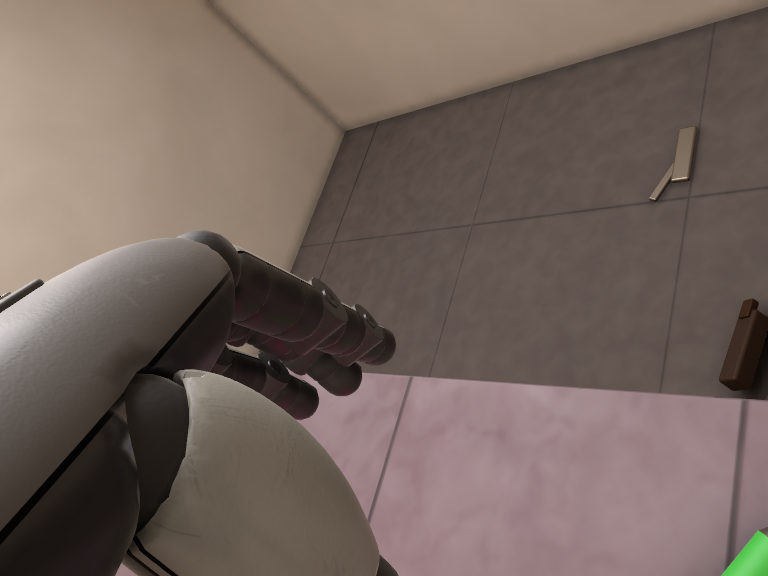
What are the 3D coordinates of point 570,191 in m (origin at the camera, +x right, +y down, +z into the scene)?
(0.409, -0.212, 1.437)

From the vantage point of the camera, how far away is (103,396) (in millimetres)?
69

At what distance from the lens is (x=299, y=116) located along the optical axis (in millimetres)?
2046

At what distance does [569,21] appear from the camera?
1.518m

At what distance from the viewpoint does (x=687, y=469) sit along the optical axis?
329mm

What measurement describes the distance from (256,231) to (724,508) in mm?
1707

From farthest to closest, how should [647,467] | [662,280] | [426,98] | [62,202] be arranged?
[426,98]
[62,202]
[662,280]
[647,467]

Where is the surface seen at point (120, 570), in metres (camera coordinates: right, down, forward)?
(-0.237, 0.254, 0.590)

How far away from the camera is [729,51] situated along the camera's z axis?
134.5cm

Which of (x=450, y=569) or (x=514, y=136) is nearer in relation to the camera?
(x=450, y=569)

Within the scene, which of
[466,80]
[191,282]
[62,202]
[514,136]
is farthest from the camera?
[466,80]

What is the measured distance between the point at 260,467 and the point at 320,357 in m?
0.105

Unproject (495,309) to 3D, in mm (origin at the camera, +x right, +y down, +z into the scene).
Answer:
(240, 46, 1412)

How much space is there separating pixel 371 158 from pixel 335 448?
1604 millimetres

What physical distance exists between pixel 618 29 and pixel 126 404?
1.647 meters

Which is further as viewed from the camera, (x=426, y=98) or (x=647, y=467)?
(x=426, y=98)

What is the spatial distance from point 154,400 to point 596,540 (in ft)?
1.055

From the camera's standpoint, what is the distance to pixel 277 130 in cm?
198.1

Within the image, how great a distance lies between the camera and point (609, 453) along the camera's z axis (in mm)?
358

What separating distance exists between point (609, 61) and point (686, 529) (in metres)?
1.452

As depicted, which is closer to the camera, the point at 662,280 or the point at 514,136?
the point at 662,280

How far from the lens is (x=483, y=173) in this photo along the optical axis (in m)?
1.648

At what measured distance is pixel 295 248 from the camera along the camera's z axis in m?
2.014
